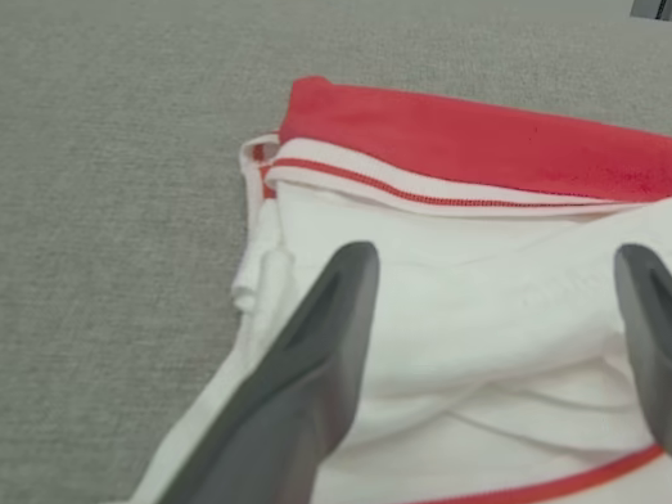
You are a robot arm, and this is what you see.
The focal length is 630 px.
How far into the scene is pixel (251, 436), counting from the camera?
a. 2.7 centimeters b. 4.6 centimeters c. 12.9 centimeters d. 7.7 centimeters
d
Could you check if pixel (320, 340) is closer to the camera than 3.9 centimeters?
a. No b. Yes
a
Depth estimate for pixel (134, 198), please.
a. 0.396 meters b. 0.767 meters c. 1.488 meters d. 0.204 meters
d
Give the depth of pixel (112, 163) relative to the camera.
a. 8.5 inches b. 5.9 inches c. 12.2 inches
a
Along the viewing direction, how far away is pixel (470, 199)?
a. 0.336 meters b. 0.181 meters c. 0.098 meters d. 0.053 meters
b
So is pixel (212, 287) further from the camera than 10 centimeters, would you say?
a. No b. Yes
b
